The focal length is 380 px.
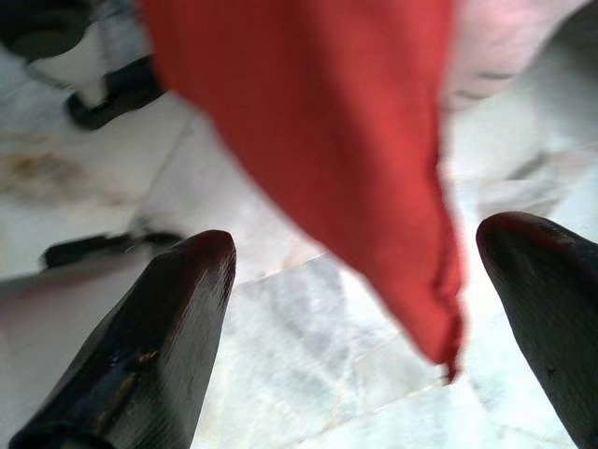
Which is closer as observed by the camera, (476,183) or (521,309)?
(521,309)

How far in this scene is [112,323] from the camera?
0.062 meters

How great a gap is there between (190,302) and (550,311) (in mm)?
70

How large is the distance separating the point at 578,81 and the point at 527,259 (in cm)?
100.6

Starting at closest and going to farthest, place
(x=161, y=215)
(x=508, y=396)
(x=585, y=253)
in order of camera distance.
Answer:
(x=585, y=253)
(x=161, y=215)
(x=508, y=396)

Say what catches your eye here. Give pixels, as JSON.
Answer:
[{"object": "red cloth", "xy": [346, 150]}]

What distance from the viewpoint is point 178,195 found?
661 mm

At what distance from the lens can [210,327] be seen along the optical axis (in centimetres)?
8.4

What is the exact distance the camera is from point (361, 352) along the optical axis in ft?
2.327

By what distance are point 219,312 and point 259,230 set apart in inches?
23.21

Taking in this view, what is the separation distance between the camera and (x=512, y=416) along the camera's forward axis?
29.61 inches

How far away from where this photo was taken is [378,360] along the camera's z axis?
0.714 m

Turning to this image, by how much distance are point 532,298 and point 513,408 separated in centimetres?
85.0

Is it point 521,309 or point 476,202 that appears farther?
point 476,202

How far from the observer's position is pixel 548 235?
0.077m

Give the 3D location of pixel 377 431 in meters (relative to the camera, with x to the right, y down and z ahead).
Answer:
(0.150, 0.407, 0.719)

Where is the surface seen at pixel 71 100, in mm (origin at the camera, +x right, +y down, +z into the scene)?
(-361, -188, 595)

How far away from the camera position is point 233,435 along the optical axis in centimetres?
69.0
